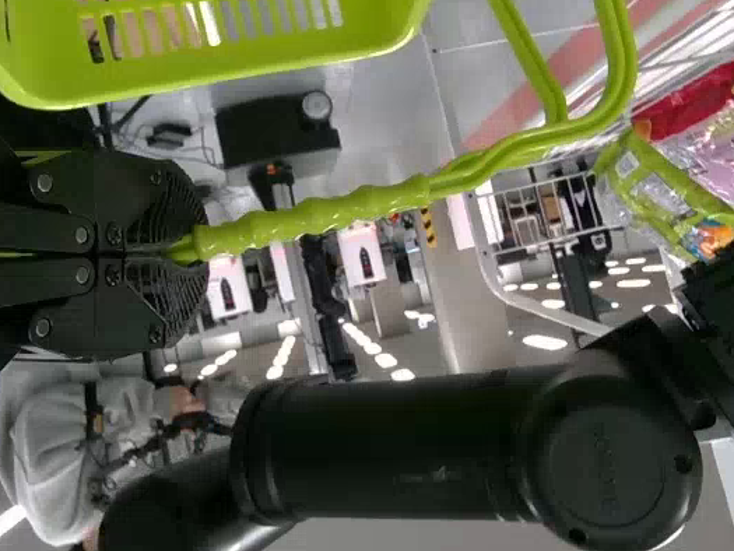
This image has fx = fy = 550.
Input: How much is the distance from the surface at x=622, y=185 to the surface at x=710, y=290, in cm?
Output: Around 41.1 centimeters
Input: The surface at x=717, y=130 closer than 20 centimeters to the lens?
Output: No
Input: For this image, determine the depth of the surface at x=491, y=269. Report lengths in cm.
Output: Around 67.3 centimeters
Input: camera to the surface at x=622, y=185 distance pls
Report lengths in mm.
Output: Around 606 millimeters
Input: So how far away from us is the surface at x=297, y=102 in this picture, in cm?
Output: Around 259.9 centimeters
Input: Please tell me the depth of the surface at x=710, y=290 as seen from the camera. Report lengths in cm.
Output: Around 23.5 centimeters
